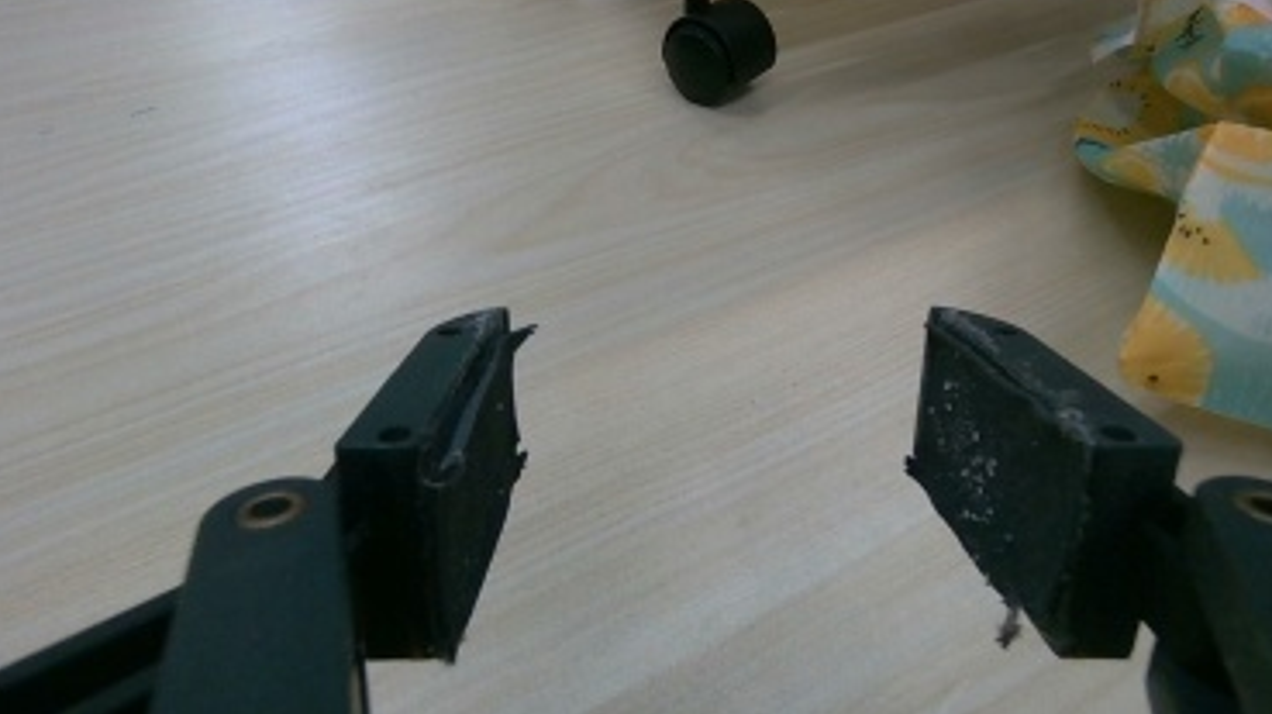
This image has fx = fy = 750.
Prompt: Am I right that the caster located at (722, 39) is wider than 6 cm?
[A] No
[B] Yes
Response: A

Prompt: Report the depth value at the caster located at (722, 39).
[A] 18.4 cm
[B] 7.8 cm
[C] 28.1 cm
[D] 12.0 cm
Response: C

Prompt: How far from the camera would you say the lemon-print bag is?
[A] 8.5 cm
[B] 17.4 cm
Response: B

